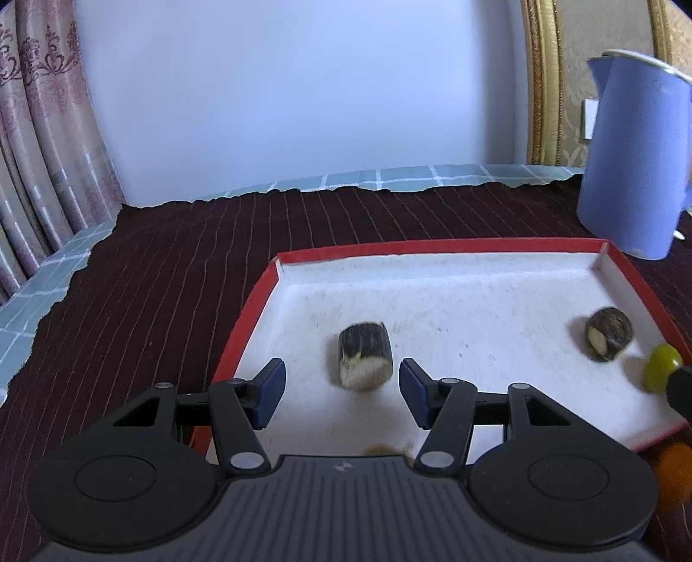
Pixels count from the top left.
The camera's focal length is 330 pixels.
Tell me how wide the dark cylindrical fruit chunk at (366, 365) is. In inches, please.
Around 1.2 in
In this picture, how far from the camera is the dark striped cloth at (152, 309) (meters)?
Around 0.297 m
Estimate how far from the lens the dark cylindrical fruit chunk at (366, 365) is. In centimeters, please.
Around 18.4 cm
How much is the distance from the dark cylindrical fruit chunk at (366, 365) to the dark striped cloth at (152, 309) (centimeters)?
Around 24.2 cm
